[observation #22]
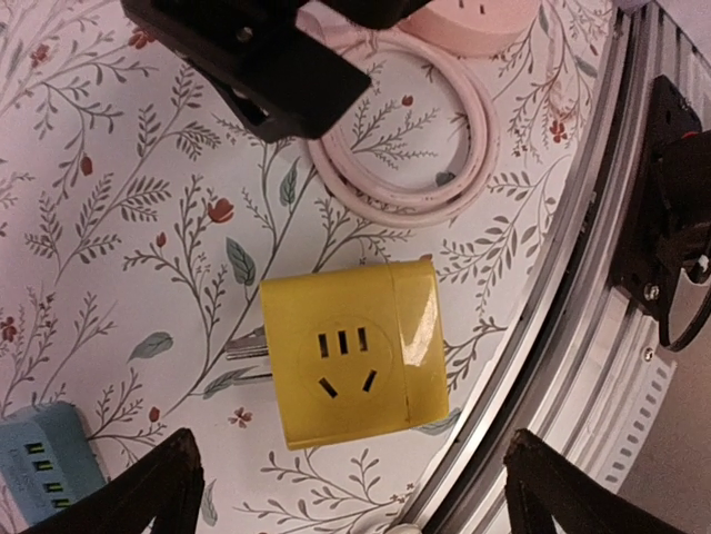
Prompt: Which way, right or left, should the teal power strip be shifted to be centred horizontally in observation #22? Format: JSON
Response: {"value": "right"}

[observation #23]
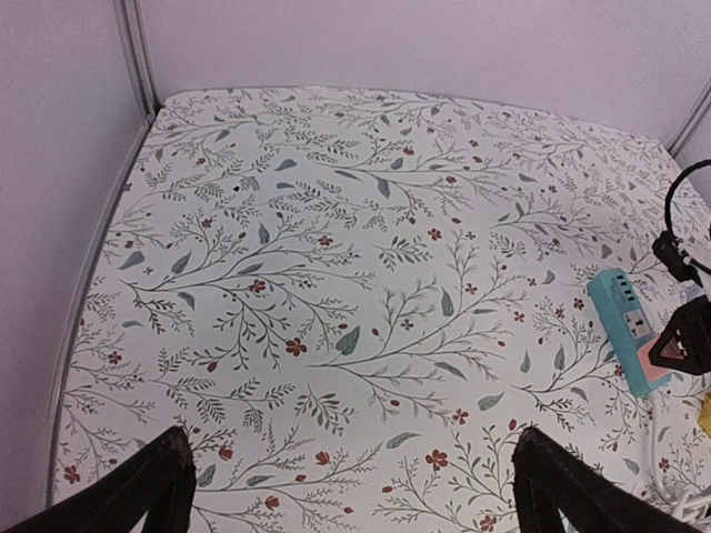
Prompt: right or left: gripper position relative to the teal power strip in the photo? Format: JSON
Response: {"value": "left"}

